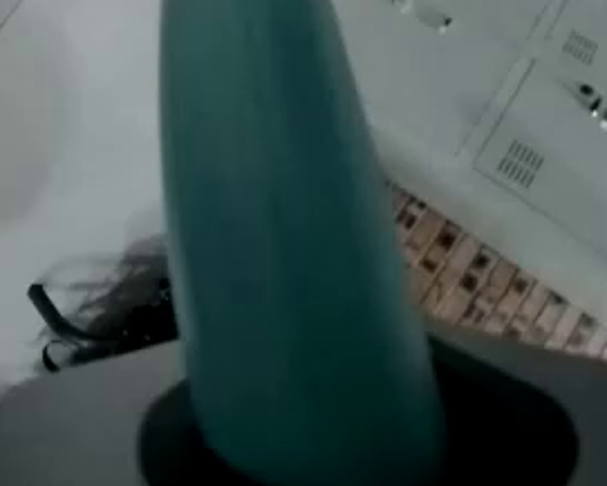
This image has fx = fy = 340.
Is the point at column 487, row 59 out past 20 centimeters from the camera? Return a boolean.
true
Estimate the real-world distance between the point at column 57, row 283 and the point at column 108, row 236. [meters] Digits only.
0.150
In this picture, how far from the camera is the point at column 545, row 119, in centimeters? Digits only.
46.6
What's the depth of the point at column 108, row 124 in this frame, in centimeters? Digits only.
50.9
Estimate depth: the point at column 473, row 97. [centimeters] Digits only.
50.1
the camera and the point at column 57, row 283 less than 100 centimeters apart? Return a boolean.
true
